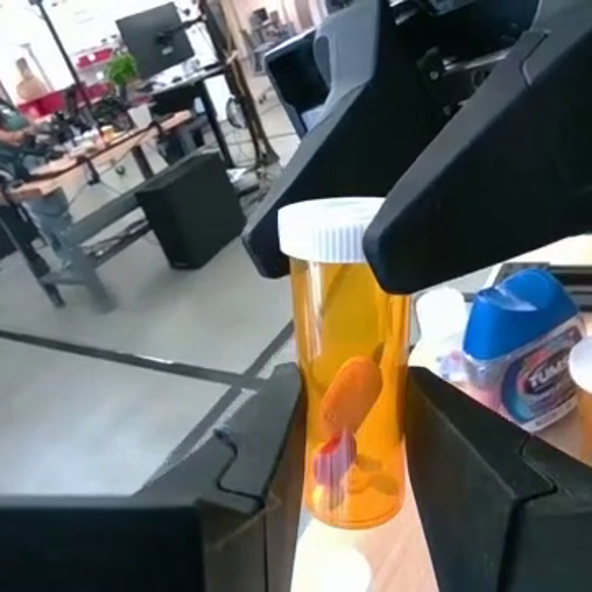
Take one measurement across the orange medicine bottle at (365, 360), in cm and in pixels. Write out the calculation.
Real size ≈ 2.0 cm
Edge pixels: (300, 367), (405, 357)
Size in pixels = √((405 − 300)² + (367 − 357)²) = 105 px
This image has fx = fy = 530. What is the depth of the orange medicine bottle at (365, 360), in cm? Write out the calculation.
Depth = focal length × real size / size in pixels = 530 × 2.0 / 105 = 10.1 cm
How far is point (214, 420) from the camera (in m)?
2.03
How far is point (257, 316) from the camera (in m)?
2.61
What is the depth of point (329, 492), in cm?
10.4
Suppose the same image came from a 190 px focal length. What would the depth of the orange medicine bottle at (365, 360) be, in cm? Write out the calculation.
Depth = focal length × real size / size in pixels = 190 × 2.0 / 105 = 3.6 cm
